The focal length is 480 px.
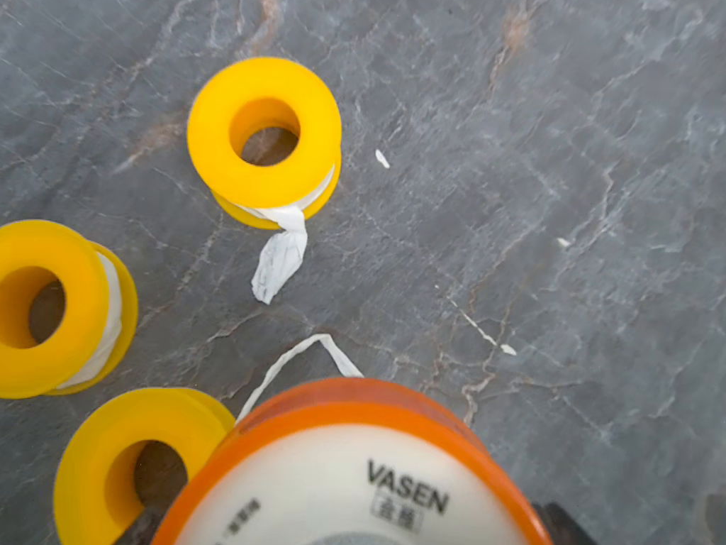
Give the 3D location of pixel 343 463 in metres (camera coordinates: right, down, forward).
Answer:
(-0.003, 0.029, 0.077)

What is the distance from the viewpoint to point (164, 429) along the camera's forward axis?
0.158 meters

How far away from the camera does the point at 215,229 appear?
0.195 meters

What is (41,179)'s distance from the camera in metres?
0.194

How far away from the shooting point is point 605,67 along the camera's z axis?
0.706 ft

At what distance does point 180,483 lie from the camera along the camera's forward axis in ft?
0.586

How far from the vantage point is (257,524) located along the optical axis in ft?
0.251

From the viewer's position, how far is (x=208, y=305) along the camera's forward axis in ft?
0.621

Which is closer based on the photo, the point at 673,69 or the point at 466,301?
the point at 466,301

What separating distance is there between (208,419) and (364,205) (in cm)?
9.8

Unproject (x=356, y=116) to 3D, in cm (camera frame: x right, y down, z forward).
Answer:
(-0.3, -6.4, 20.6)

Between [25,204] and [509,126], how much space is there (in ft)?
0.682

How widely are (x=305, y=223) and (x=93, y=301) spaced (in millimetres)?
83

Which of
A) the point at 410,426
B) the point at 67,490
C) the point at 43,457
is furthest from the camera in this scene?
the point at 43,457

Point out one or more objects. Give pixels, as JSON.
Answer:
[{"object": "orange roll", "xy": [352, 536]}]

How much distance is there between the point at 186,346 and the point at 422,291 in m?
0.096

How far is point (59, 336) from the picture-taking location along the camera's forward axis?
0.530 feet

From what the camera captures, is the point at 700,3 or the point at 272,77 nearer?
the point at 272,77
